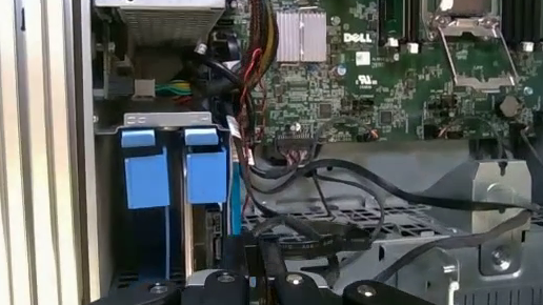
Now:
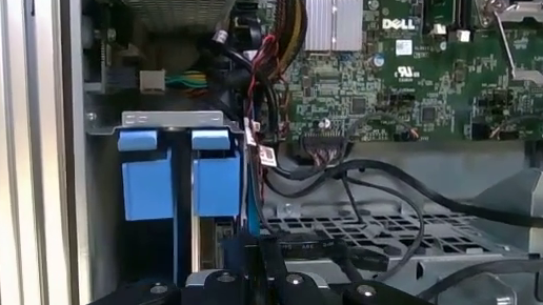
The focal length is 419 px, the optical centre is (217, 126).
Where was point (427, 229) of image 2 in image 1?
[387, 219]
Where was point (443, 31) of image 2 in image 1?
[396, 43]
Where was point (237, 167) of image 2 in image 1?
[224, 160]
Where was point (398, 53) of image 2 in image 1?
[358, 63]
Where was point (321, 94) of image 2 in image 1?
[292, 100]
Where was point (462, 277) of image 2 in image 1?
[416, 254]
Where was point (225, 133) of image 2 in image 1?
[214, 130]
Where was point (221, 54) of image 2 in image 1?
[203, 64]
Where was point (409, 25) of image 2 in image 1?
[367, 39]
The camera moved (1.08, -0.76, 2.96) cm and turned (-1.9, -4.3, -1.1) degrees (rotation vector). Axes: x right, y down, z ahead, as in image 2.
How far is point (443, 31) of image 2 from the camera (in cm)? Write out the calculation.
Match in image 1: (396, 43)
Lens distortion: small
Corrected for the turn = (396, 43) rotated by (1.9, 4.3, 1.1) degrees = (438, 29)
Disparity in x = 438 − 443 = -5 px, too small to triangulate
Estimated depth ≈ 30.6 cm
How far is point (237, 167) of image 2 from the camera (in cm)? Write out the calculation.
Match in image 1: (224, 160)
Lens distortion: small
Corrected for the turn = (224, 160) rotated by (1.9, 4.3, 1.1) degrees = (255, 147)
Disparity in y = 147 − 167 = -20 px
Pixels from centre = 147 − 126 = 21 px
Depth = (focal length × move down − pixels from centre × move ahead) / disparity = (419 × (-0.76) − 21 × 2.96) / (-20) = (-318.44 − 62.16) / (-20) = -380.6 / (-20) = 19.0 cm
